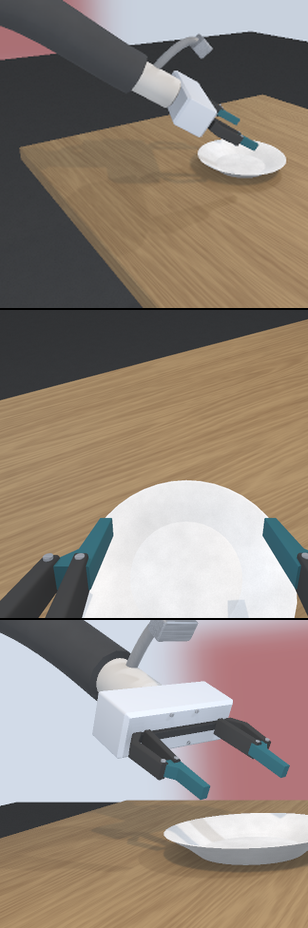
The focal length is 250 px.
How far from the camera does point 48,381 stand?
6.326 ft

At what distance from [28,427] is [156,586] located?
0.294 metres

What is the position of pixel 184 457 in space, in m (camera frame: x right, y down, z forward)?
(0.037, -0.008, 0.305)

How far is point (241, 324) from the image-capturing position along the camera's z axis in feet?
7.751

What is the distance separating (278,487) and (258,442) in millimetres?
72

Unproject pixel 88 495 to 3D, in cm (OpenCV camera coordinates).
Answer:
(-6.9, 3.5, 28.2)

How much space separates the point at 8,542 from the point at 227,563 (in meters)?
0.205

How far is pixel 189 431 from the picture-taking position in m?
0.336

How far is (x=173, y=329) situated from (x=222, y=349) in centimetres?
219.9

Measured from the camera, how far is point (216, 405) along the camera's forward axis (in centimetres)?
37.0

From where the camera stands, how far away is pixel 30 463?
1.076 feet

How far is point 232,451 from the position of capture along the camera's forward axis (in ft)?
0.991

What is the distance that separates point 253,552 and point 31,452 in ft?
0.948

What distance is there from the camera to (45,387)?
1.876 meters

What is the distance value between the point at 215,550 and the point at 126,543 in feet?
0.258

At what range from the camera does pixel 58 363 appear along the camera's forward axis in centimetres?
212.7

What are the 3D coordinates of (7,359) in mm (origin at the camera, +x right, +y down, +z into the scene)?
(-1225, -877, 2276)

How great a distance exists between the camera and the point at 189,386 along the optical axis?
1.355 feet
